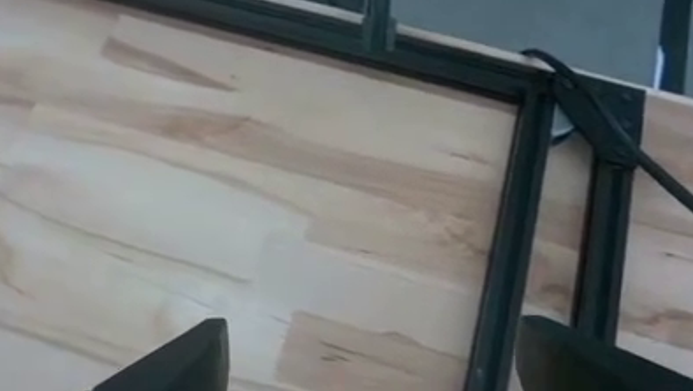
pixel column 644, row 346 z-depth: 34.5 cm
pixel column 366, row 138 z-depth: 39.1 cm
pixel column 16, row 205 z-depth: 35.5 cm
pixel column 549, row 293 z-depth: 35.4 cm
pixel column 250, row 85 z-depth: 40.3 cm
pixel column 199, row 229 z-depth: 35.6 cm
